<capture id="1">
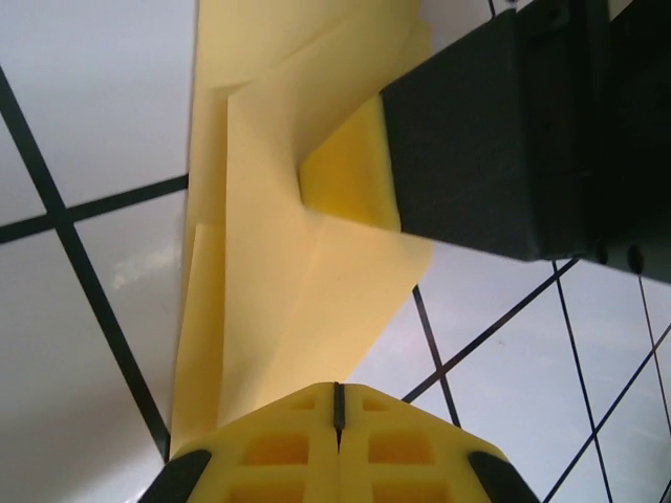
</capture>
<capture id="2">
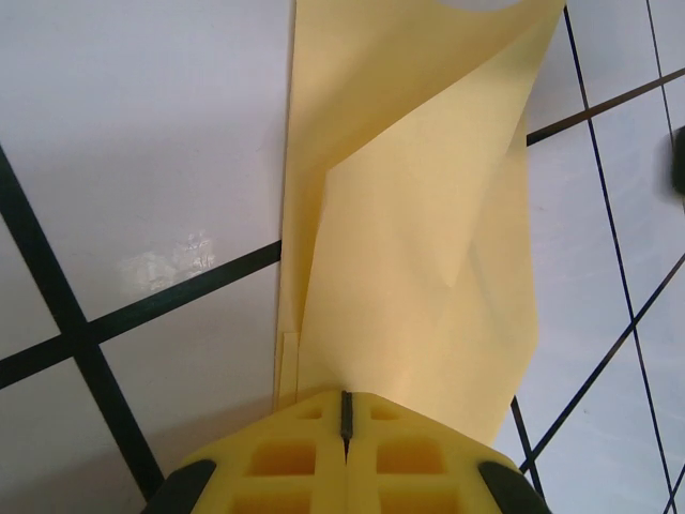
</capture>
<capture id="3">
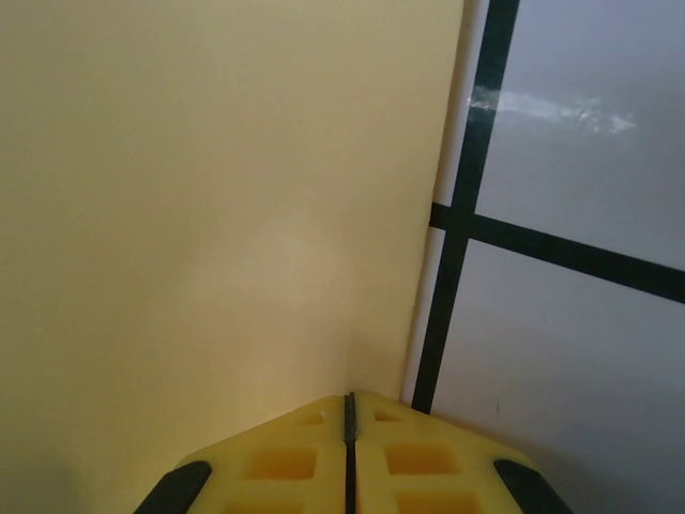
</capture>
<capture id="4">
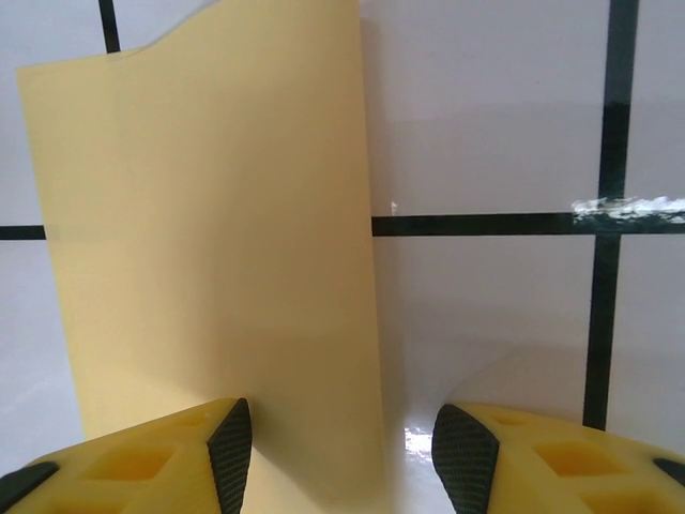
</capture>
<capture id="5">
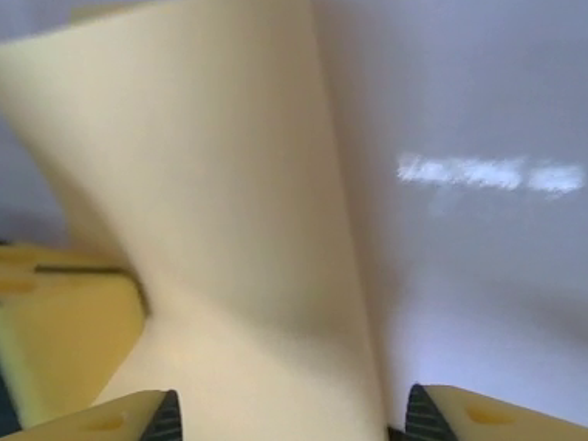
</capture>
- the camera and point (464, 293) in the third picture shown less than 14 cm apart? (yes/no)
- yes
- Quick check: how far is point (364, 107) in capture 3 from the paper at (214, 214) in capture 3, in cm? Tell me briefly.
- That's roughly 4.2 cm.
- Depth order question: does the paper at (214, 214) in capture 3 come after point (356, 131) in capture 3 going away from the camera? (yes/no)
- yes
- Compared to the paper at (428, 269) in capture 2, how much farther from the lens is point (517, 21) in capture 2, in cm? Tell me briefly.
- It's 3.5 cm farther away.
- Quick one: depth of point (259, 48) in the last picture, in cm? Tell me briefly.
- The camera is 12.1 cm from point (259, 48) in the last picture.
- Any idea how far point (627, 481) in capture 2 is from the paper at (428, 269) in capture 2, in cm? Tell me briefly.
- That's roughly 16.1 cm.
